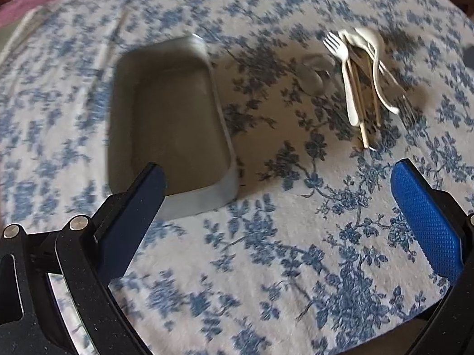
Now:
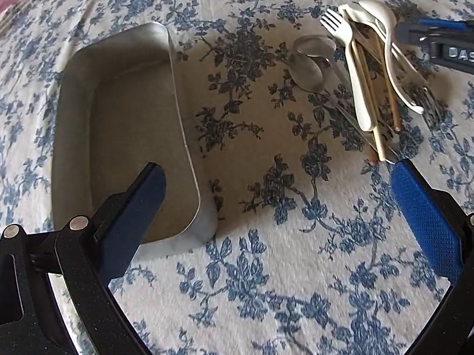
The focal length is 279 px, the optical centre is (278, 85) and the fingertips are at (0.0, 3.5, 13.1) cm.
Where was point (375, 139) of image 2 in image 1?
[361, 132]
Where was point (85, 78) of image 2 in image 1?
[129, 76]
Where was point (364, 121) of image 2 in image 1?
[353, 119]
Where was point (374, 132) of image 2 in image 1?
[360, 127]
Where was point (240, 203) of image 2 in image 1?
[257, 174]
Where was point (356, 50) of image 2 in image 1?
[350, 67]
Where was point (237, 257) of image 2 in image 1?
[253, 214]
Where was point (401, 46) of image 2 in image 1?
[387, 65]
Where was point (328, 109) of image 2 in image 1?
[327, 109]
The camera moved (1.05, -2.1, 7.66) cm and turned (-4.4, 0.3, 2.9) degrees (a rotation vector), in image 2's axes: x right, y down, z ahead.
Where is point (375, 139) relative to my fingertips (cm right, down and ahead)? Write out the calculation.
Match in image 1: (361, 132)
Lens distortion: small
With the camera's turn undone = (361, 132) rotated by (4.4, -0.3, -2.9) degrees = (360, 106)
Disparity in y = 106 - 139 = -33 px
Pixels from centre = 106 - 85 = 21 px
Depth = (focal length · move down - pixels from centre · move ahead) / disparity = (279 · (-2.1) - 21 · 7.66) / (-33) = (-585.9 - 160.86) / (-33) = -746.76 / (-33) = 22.6 cm
Right of the camera ≈ 8.3 cm
Down from the camera ≈ 4.6 cm
Offset = (right, down, depth) - fingertips = (8.3, 4.6, 22.6) - (0.0, 3.5, 13.1) = (8.3, 1.1, 9.5) cm
Would closing now pinch that exact spot? no
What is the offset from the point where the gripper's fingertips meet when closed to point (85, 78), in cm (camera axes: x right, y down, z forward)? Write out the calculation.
Match in image 1: (129, 76)
Lens distortion: too large to triangulate
Depth ≈ 24.4 cm
Right of the camera ≈ -20.5 cm
Down from the camera ≈ -0.7 cm
Offset = (right, down, depth) - fingertips = (-20.5, -0.7, 24.4) - (0.0, 3.5, 13.1) = (-20.5, -4.2, 11.3) cm
Would closing now pinch that exact spot? no
